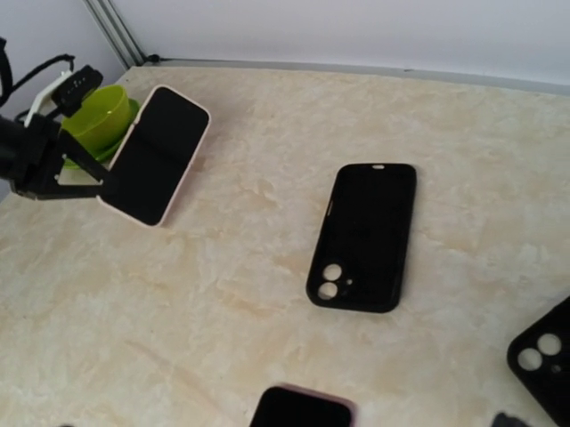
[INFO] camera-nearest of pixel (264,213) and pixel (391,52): pixel (264,213)
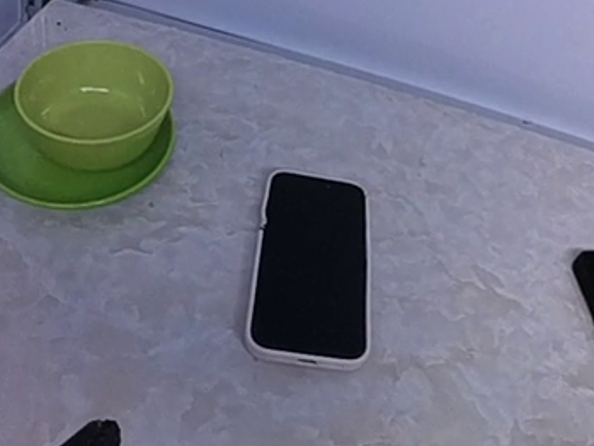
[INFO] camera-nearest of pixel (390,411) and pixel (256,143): pixel (390,411)
